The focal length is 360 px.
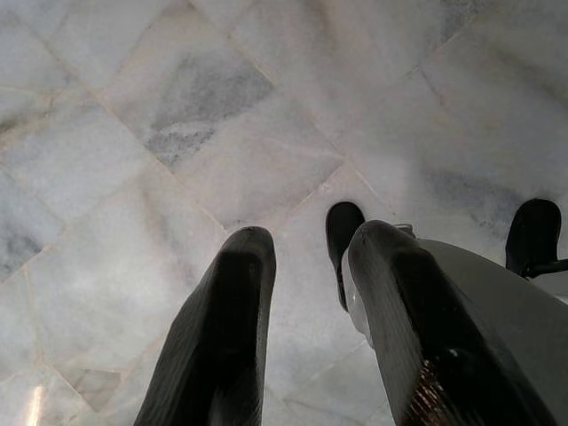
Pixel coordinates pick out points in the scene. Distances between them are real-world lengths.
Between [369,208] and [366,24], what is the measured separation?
0.319m

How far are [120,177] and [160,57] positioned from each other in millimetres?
237

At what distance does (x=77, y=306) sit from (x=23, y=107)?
0.404 m

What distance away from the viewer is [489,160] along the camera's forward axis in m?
0.616

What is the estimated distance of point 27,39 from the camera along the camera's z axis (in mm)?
693

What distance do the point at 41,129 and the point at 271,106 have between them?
1.488ft

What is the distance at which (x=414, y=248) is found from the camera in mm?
78

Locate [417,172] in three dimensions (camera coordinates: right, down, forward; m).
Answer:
(0.226, -0.070, 0.629)

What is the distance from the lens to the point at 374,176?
637 mm

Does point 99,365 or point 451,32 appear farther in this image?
point 99,365

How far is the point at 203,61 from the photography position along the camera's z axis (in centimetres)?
65.6

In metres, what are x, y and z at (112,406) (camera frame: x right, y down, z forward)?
(-0.350, 0.388, 0.719)

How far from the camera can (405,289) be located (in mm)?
66

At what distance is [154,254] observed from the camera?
68.8 centimetres

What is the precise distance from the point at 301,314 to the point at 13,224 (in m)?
0.598

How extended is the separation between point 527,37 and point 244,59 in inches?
18.87

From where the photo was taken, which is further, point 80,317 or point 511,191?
point 80,317

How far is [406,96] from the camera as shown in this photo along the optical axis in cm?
62.2

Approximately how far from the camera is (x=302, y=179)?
65.0 cm

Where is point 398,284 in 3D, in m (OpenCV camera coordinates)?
(0.021, 0.014, 0.069)
